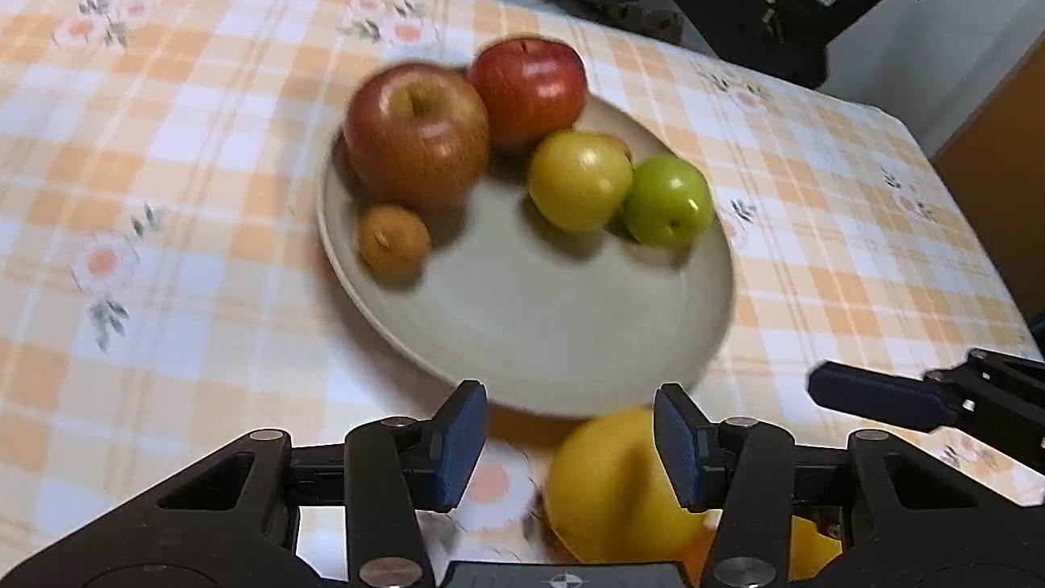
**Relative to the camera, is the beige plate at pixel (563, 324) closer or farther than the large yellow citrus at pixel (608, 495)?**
farther

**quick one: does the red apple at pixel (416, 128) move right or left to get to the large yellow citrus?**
right

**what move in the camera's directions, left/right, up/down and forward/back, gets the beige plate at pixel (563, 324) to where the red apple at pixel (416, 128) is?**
left 5.7 centimetres, up 7.9 centimetres, back 3.5 centimetres

